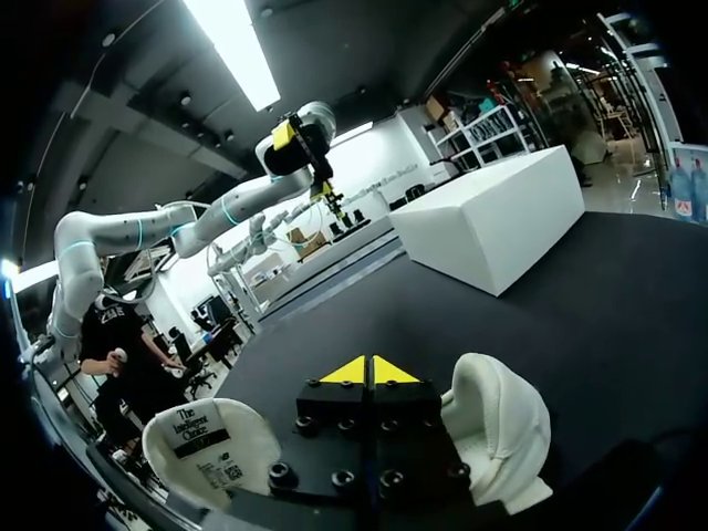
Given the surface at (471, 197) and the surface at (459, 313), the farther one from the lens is the surface at (459, 313).
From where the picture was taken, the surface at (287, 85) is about 261 cm away.
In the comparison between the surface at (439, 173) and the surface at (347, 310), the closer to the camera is the surface at (347, 310).
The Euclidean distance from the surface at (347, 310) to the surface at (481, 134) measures 367 cm.
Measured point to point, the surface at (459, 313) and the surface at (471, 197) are 16 cm apart.
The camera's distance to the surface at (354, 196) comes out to 370 cm.
